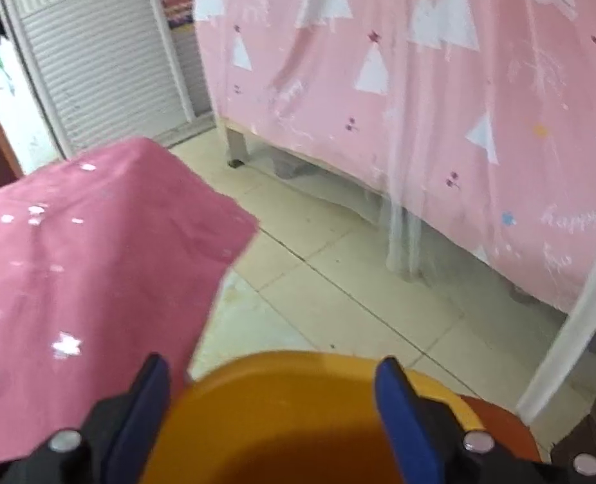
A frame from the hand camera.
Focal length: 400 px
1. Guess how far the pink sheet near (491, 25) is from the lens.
Looking through the camera, the pink sheet near (491, 25) is about 669 mm away.
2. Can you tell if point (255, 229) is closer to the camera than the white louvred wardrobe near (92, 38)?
Yes.
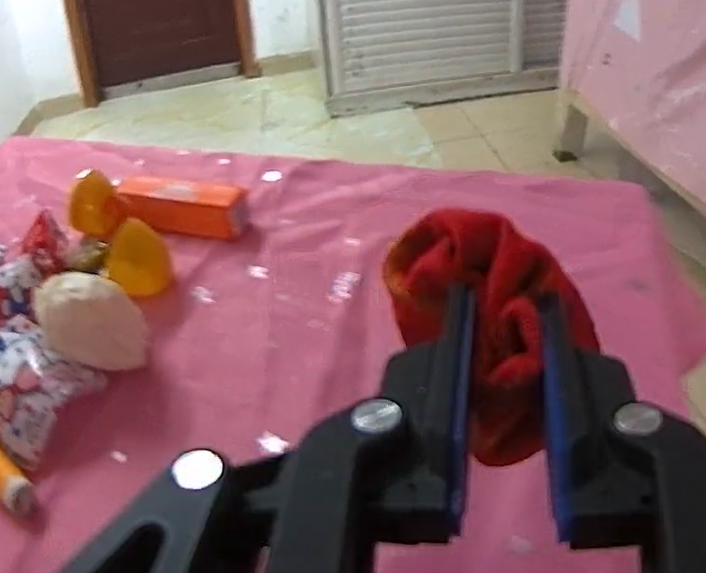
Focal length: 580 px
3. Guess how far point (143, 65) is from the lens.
Looking through the camera, point (143, 65) is about 2519 mm away.
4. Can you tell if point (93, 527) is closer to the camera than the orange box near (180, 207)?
Yes.
